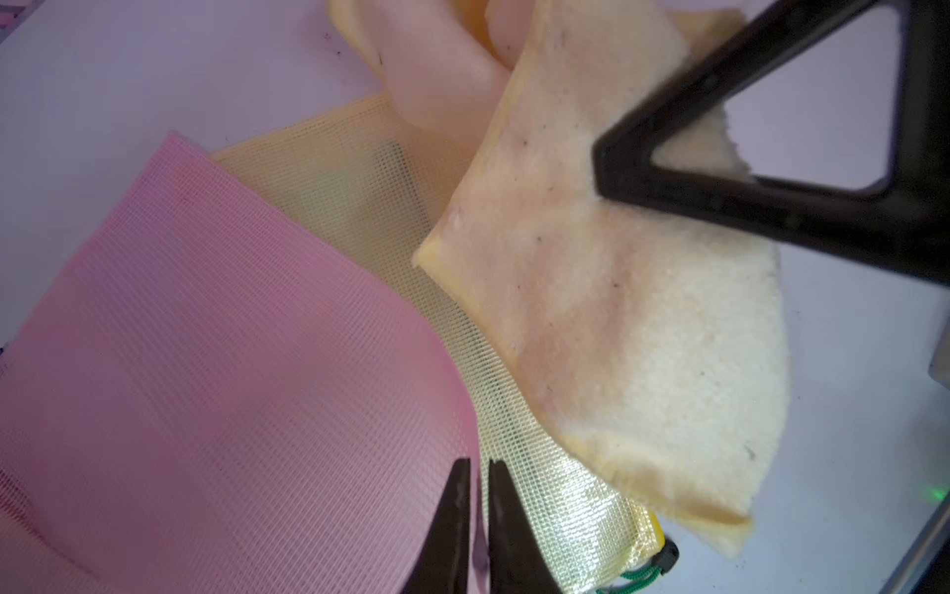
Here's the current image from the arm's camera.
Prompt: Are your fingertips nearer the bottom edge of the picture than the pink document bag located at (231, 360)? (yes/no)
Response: yes

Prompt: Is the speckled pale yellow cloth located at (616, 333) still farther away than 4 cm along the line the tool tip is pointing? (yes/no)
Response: no

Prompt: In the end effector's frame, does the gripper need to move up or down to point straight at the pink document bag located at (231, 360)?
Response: down

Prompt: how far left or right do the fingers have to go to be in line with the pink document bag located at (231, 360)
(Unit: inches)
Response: left by 6.4 in

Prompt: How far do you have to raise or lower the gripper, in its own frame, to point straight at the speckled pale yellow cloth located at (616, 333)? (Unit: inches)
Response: up by 1.2 in

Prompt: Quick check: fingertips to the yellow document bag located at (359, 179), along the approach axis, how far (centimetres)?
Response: roughly 17.9 cm

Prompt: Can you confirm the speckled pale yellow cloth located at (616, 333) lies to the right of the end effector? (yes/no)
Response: yes

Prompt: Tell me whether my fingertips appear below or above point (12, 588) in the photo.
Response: above

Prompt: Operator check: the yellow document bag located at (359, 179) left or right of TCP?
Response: left

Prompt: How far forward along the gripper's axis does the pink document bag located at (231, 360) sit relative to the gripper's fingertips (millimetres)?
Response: roughly 115 mm

